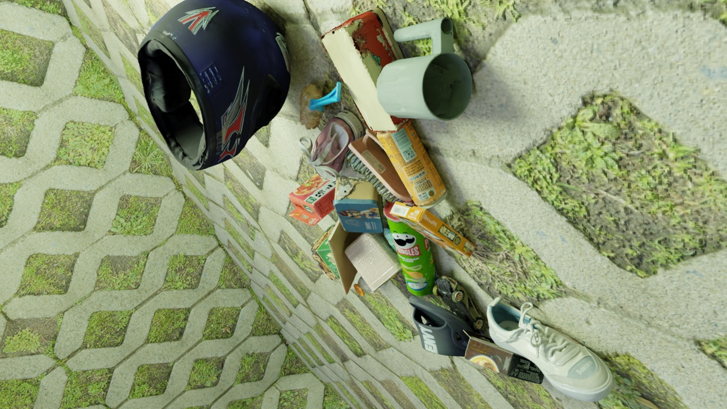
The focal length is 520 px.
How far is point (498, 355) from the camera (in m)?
0.968
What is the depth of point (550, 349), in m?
0.810
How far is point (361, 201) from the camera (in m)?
1.003
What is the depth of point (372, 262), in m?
1.099
